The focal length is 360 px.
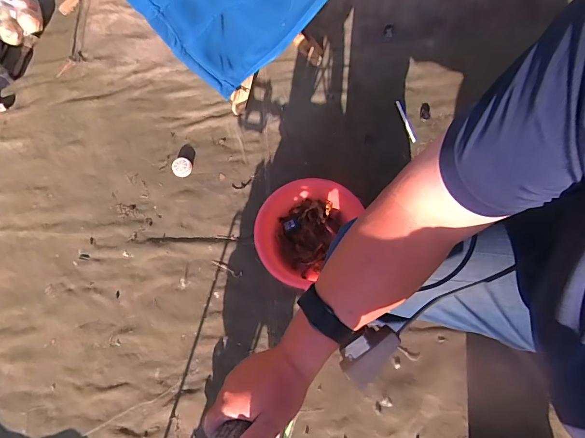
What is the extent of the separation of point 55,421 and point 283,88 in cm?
101.9

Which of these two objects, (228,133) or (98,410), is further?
(228,133)

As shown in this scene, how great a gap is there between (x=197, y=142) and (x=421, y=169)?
83.3 cm

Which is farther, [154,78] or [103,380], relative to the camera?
[154,78]

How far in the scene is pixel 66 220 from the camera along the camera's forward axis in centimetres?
98.0

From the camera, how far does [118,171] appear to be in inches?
39.35

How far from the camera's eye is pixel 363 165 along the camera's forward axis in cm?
99.3

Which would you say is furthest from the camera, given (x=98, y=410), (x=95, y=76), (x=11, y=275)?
(x=95, y=76)

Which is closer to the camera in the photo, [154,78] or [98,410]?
[98,410]

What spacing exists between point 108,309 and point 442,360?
80.2 cm

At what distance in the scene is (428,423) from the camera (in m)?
0.790

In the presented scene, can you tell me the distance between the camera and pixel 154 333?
885 mm

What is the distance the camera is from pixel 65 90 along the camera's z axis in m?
1.072

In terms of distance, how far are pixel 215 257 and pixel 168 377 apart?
301 millimetres

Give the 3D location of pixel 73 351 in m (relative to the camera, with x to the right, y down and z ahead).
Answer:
(-0.534, 0.324, 0.883)

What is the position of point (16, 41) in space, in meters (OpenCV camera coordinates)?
(-0.845, -0.544, 1.110)

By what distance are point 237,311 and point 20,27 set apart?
1080mm

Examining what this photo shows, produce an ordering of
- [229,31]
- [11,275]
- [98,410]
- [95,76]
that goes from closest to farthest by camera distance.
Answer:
[229,31] → [98,410] → [11,275] → [95,76]

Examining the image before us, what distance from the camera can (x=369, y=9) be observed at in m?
1.112

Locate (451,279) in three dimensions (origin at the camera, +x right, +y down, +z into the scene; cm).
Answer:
(18.3, 7.0, 41.7)

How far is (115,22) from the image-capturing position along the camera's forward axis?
1.196 metres

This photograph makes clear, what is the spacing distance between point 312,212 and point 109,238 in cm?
54.0

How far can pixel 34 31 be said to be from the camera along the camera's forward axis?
109.3 centimetres
